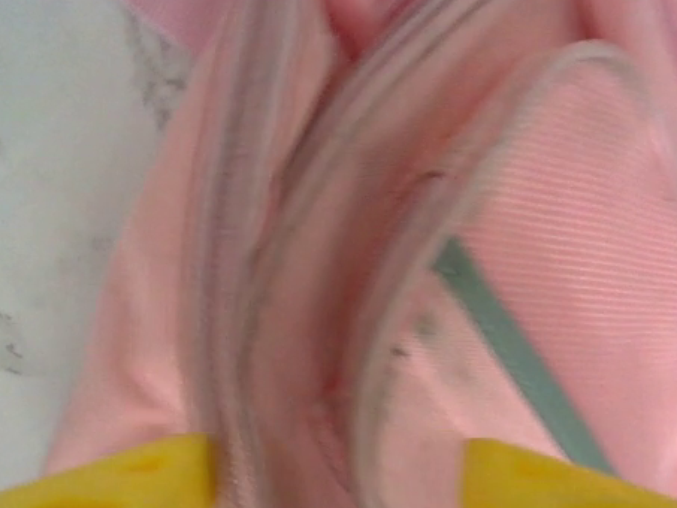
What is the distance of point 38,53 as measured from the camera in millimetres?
145

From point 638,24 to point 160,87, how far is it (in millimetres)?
150

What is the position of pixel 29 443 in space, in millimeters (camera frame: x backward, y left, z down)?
(-150, 82, 50)

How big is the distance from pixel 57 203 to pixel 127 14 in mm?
54

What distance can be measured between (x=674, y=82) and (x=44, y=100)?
0.660 ft

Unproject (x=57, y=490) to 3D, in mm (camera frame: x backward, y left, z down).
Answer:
(-70, 35, 29)

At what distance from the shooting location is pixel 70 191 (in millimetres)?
152

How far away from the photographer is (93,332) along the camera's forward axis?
15.7 cm

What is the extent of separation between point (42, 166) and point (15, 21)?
0.034 m

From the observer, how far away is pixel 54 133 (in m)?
0.149

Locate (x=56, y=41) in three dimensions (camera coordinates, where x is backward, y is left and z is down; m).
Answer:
(-0.147, 0.070, -0.053)

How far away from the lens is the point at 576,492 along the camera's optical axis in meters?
0.071

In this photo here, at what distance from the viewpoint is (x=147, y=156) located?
0.538 feet

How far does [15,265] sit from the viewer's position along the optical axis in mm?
145

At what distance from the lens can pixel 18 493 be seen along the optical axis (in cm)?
6.9

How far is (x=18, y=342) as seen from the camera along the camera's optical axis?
147 millimetres
